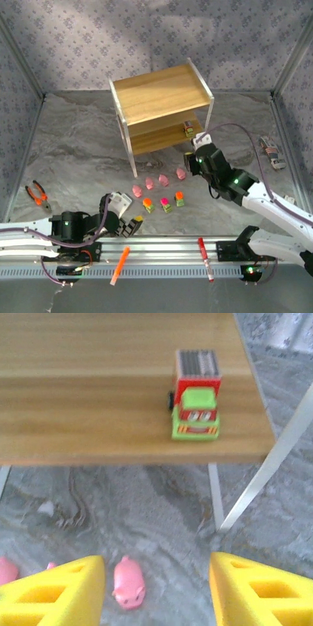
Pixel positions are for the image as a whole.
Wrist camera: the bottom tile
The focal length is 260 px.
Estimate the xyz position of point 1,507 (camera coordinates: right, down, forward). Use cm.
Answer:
(-19.5, 4.7, 31.6)

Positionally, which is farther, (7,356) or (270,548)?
(270,548)

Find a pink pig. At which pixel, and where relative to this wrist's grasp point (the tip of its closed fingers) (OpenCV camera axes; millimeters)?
[129, 582], offset (-27, 75, 156)

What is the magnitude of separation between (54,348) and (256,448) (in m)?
0.191

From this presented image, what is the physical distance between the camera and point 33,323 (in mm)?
245

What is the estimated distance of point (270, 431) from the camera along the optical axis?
0.575 ft

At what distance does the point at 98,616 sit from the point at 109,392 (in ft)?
0.506

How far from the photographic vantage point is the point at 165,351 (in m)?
0.222

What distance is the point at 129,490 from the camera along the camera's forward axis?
0.331 m

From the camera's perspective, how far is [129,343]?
22.9 centimetres

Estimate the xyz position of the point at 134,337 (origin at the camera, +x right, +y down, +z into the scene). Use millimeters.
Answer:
(-20, -122, 234)

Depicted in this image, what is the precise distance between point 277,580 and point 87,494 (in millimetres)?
284

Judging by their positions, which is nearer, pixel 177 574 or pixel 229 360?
pixel 229 360

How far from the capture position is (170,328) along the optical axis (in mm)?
241

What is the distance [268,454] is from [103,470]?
23.3 cm

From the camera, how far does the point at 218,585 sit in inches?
3.24

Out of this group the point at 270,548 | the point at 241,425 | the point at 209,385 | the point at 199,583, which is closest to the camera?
the point at 209,385

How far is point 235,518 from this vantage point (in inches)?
10.09

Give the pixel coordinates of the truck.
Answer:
[196,395]
